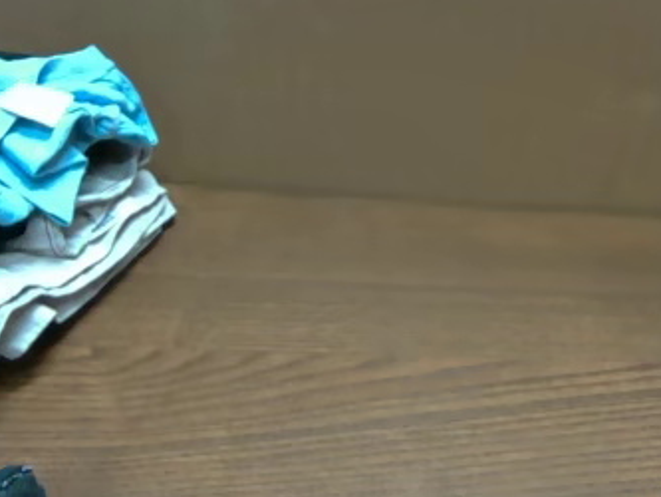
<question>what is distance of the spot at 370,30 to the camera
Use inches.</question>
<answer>21.7</answer>
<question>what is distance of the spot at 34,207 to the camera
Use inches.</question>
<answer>14.2</answer>
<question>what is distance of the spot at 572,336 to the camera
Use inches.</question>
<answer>17.8</answer>
